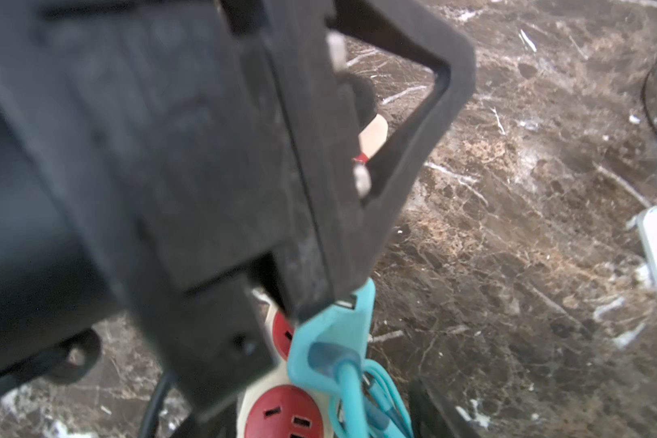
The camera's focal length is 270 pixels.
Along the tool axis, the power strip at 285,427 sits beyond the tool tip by 12 mm.
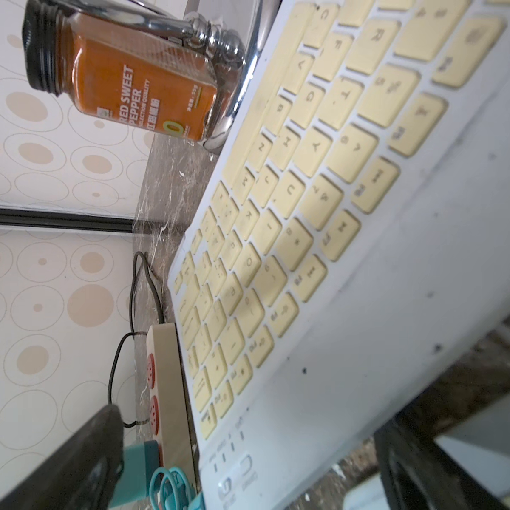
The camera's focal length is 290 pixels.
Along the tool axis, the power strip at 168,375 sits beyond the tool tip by 167 mm.
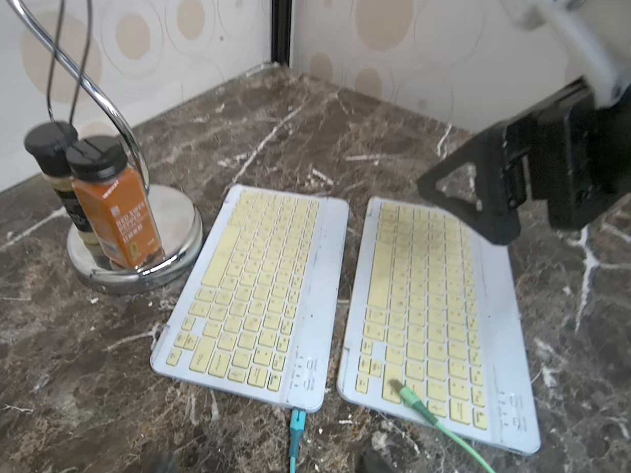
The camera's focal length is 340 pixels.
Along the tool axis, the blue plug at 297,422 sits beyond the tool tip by 122 mm.
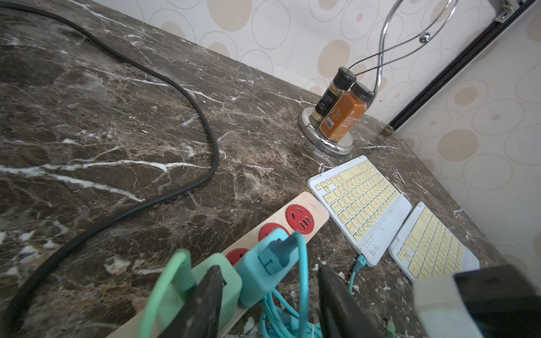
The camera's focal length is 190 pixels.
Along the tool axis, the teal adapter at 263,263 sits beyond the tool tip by 21 mm.
